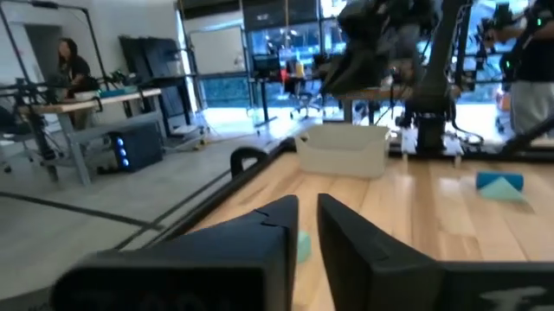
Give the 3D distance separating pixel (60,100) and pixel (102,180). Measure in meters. 0.91
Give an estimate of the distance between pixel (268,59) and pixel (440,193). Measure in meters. 4.23
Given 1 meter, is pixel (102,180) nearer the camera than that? no
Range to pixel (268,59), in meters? 4.38
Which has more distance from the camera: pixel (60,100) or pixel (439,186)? pixel (60,100)
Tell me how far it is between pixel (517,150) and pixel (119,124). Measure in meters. 3.45
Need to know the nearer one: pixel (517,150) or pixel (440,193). pixel (440,193)
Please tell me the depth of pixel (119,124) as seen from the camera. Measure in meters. 3.13
